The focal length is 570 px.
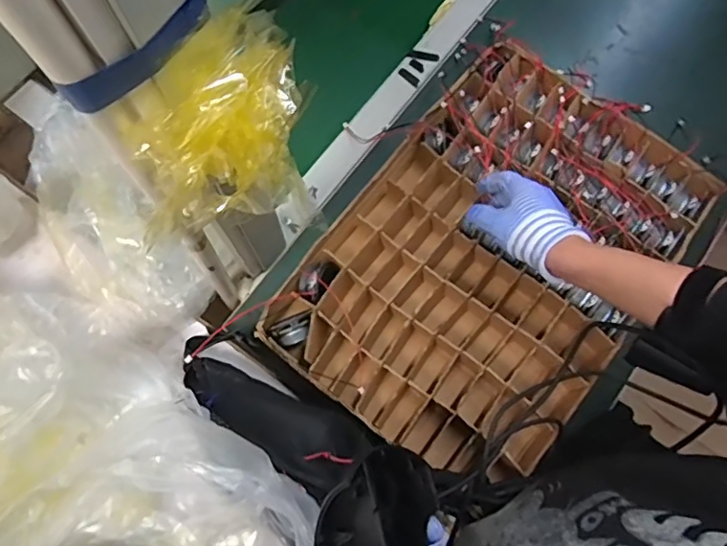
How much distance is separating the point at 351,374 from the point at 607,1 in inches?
24.82

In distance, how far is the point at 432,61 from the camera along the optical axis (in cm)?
73.8

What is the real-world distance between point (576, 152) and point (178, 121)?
20.05 inches

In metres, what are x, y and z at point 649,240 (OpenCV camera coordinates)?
(0.319, -0.036, 0.639)

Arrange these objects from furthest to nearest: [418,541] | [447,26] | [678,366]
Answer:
[447,26] > [678,366] > [418,541]

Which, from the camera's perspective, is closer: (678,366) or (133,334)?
(678,366)

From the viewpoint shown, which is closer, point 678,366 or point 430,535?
point 430,535

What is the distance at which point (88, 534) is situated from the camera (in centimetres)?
52.9

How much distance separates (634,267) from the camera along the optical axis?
18.52 inches

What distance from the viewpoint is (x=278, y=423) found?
1.756ft

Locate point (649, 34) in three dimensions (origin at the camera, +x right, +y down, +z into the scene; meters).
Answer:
(0.390, -0.325, 0.777)

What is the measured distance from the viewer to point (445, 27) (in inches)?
29.62

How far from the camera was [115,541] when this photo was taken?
0.539 metres

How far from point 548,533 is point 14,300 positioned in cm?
52.3

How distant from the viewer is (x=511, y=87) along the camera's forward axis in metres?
0.692

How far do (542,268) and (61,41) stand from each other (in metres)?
0.422

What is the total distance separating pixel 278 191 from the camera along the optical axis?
321mm

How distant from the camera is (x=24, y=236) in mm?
647

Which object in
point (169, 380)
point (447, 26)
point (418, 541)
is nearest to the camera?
point (418, 541)

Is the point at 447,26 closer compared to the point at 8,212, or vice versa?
the point at 8,212

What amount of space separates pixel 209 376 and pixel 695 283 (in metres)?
0.439

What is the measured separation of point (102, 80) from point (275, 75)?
90 mm

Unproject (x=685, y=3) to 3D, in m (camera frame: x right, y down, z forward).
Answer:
(0.455, -0.382, 0.806)
